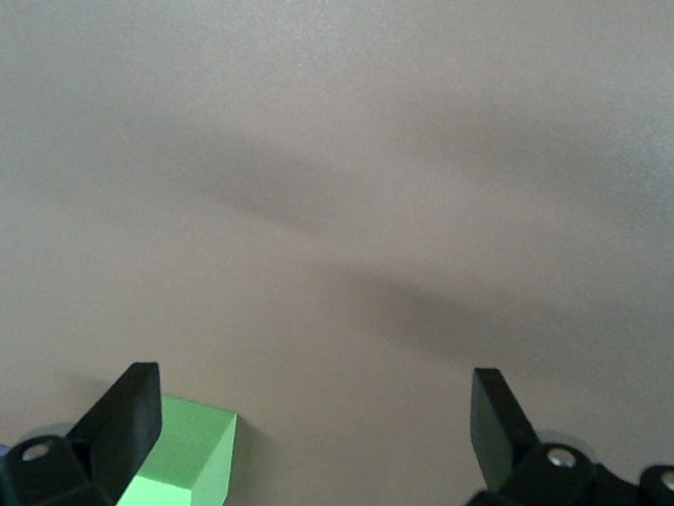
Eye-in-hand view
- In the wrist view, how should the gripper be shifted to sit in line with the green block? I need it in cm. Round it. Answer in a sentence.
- Move 7 centimetres left and 9 centimetres down.
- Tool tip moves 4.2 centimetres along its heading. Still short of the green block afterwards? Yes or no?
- yes
